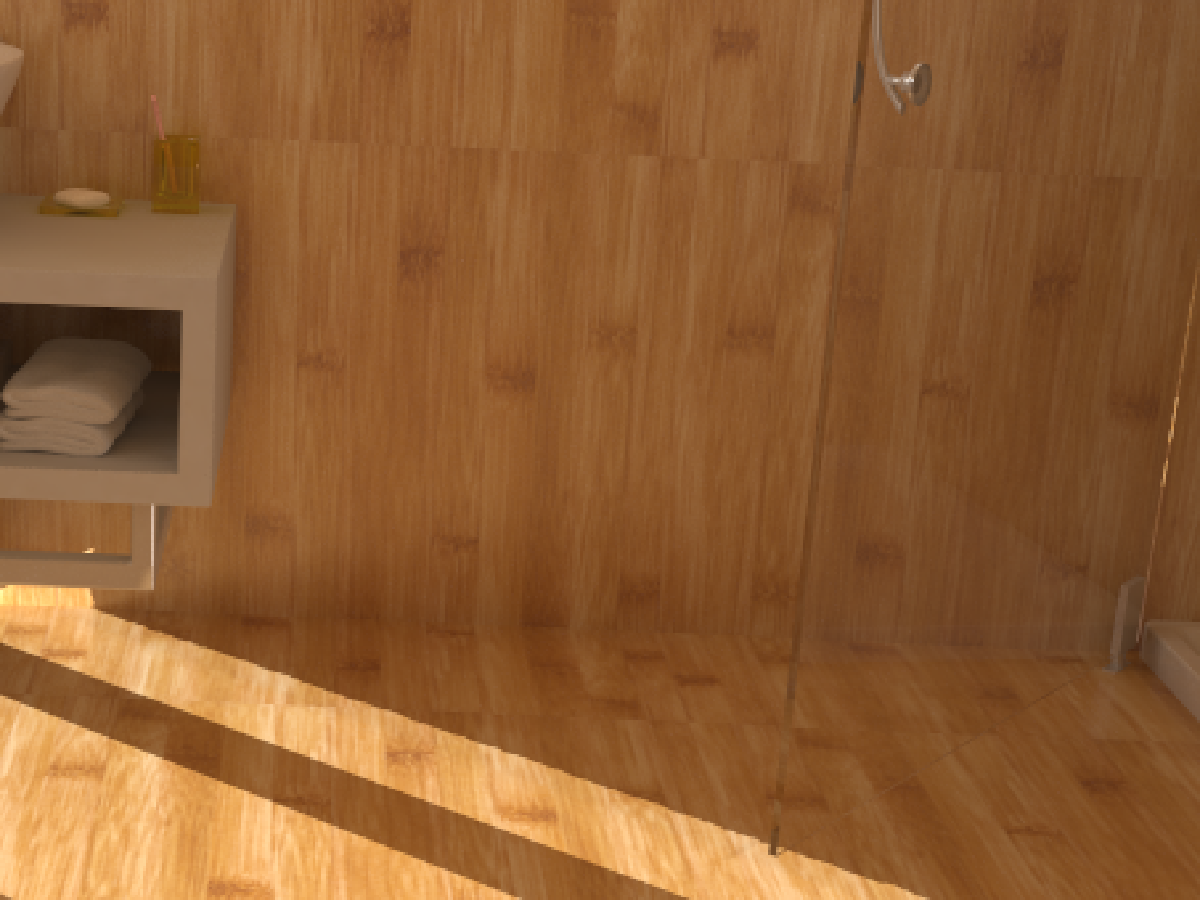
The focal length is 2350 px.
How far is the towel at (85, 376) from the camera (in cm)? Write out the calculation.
Opposite edges: (15, 372), (140, 387)
Physical span ≈ 15.1 cm
Span in pixels = √((140 − 15)² + (387 − 372)²) = 126 px
Distance = focal length × physical span / span in pixels = 2350 × 15.1 / 126 = 281.6 cm
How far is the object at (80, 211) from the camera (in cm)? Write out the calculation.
Opposite edges: (37, 206), (124, 208)
Physical span ≈ 11.0 cm
Span in pixels = √((124 − 37)² + (208 − 206)²) = 87 px
Distance = focal length × physical span / span in pixels = 2350 × 11.0 / 87 = 297.1 cm
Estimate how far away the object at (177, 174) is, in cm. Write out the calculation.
Opposite edges: (176, 134), (175, 213)
Physical span ≈ 10.2 cm
Span in pixels = √((176 − 175)² + (213 − 134)²) = 79 px
Distance = focal length × physical span / span in pixels = 2350 × 10.2 / 79 = 303.4 cm
